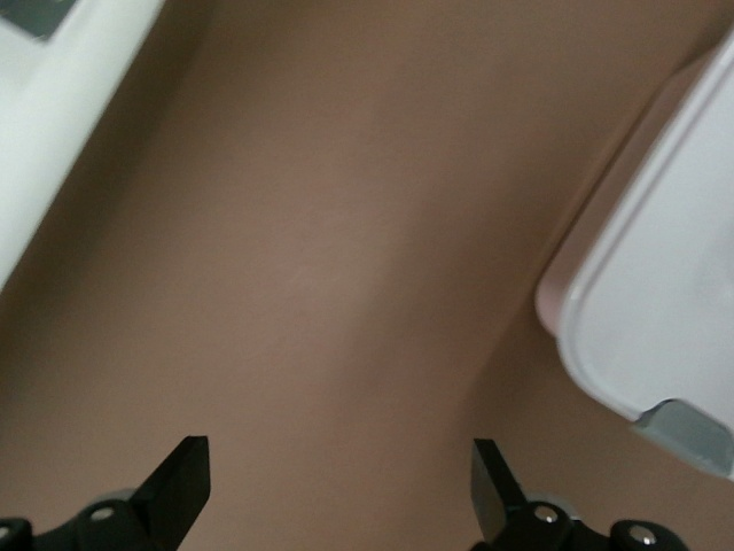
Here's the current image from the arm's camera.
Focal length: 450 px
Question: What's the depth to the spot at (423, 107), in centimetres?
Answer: 42.1

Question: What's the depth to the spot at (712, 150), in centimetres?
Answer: 27.3

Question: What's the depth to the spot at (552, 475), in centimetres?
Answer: 45.1

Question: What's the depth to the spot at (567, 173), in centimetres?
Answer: 42.3

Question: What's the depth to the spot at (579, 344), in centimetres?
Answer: 28.8

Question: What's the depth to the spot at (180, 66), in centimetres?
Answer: 42.3

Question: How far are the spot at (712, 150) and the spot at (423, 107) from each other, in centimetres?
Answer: 23.5

